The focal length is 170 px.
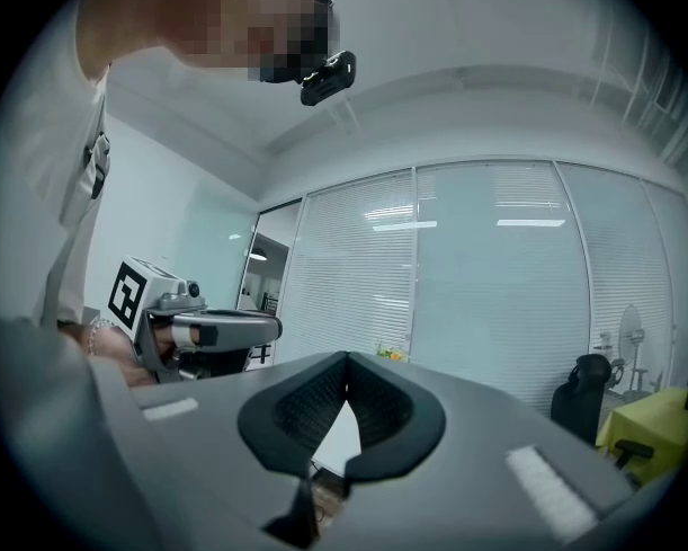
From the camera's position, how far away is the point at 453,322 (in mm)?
809

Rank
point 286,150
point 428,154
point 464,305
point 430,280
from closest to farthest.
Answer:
point 464,305 < point 430,280 < point 428,154 < point 286,150

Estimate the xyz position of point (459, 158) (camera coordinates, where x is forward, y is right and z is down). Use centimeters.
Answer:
(94.6, 85.5, -86.1)

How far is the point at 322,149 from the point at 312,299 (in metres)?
1.817

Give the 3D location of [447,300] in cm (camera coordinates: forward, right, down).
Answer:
(85.3, 57.4, 14.1)

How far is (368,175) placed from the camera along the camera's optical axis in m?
1.314

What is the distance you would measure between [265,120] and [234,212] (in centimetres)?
133.7

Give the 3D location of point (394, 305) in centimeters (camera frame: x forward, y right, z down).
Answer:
(99.3, 30.5, 18.5)

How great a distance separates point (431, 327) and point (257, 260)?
3190 mm

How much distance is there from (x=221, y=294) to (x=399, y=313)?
6.589ft

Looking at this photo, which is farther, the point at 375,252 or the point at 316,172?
the point at 316,172

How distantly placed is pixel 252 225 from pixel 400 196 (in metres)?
1.986

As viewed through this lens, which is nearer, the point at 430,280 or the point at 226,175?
the point at 430,280

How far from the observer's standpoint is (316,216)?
1539 mm

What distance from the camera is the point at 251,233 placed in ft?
7.063

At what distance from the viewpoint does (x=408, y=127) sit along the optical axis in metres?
1.252

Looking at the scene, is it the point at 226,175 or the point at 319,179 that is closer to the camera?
the point at 319,179

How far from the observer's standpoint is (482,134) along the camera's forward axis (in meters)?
0.879

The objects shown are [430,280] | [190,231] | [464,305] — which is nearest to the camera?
[464,305]

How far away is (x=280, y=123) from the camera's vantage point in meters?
1.723

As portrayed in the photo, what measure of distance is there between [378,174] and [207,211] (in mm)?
2016

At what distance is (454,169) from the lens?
0.979 meters

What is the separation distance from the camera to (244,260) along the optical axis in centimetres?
207.6
